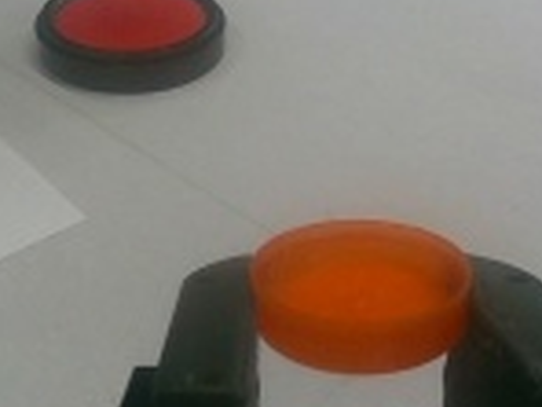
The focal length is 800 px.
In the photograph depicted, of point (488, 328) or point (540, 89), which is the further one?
point (540, 89)

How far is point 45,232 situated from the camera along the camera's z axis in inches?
8.82

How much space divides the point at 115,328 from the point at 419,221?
9.3cm

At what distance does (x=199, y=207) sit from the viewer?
0.24 m

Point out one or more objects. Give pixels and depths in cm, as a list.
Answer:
- orange round lid (360,291): 9.9 cm

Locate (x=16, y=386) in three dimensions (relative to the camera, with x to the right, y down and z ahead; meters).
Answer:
(-0.059, 0.042, 0.182)

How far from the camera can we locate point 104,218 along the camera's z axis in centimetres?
23.0

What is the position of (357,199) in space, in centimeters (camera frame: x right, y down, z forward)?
(2.6, -0.1, 24.0)

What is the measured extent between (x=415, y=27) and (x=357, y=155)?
95mm

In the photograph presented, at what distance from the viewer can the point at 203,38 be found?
0.29m

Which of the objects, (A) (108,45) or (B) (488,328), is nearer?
(B) (488,328)

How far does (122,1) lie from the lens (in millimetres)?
311

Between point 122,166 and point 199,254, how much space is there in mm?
47

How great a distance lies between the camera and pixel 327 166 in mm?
253

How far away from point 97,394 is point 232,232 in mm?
64

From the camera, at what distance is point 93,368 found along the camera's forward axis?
0.614 feet

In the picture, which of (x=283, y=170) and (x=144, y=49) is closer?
(x=283, y=170)

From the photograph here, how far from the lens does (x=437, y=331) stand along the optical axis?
90 millimetres
